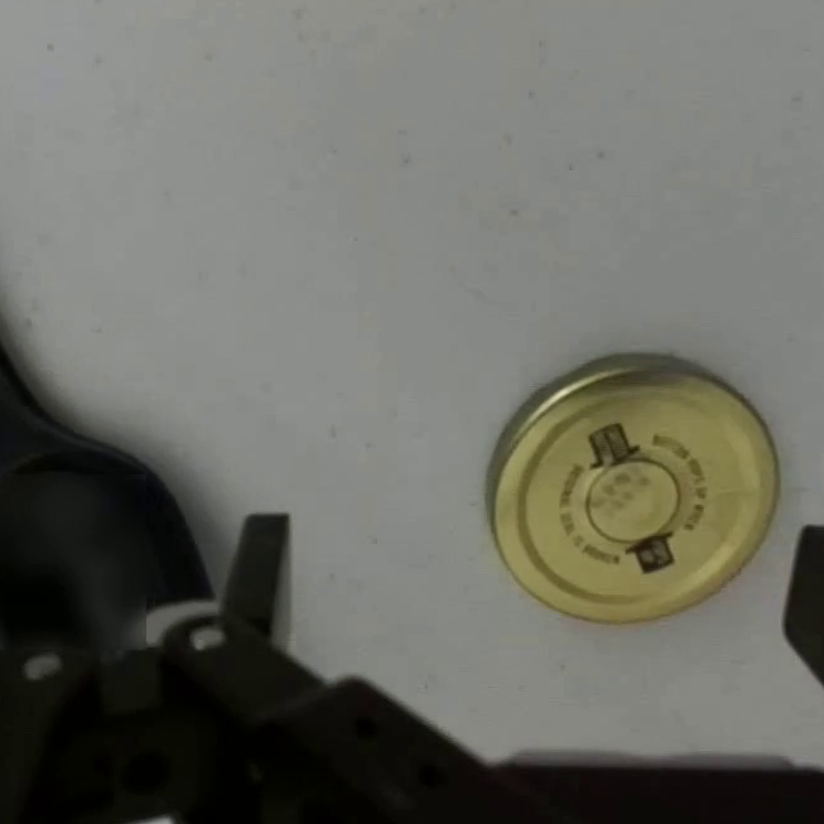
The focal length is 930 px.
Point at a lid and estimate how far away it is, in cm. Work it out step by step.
Pixel: (634, 490)
Edge pixels: (487, 488), (777, 488)
Size in pixels = 777 - 487 = 290 px
True size ≈ 6.9 cm
Distance from the camera = focal length · true size / size in pixels = 930 · 6.9 / 290 = 22.1 cm
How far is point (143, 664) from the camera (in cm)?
11.7
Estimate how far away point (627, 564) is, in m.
0.227
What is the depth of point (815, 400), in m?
0.218
